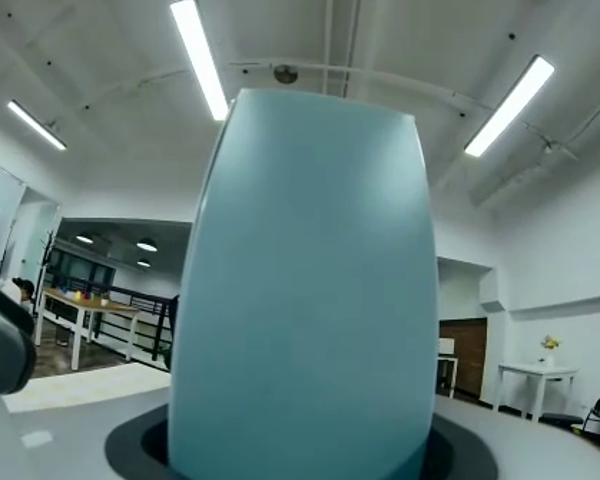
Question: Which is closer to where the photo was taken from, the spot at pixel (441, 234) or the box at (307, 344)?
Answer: The box at (307, 344).

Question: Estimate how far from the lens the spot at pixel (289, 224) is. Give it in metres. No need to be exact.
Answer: Estimated at 0.07m.

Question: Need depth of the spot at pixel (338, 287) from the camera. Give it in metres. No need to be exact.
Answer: 0.06m.

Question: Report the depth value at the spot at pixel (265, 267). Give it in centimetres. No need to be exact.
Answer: Estimated at 6cm.

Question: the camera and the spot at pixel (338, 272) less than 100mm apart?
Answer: Yes

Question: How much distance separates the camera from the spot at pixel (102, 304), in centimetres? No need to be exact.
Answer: 189cm.

